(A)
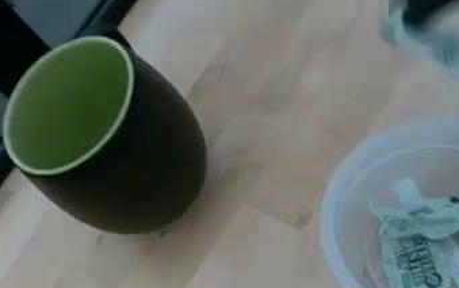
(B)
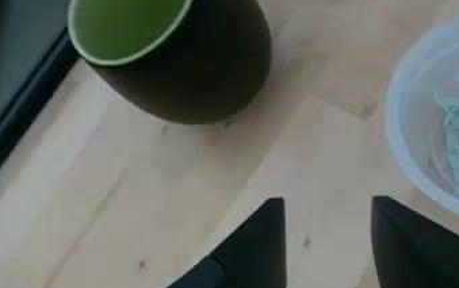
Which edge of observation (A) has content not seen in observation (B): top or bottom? top
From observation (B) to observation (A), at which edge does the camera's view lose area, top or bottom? bottom
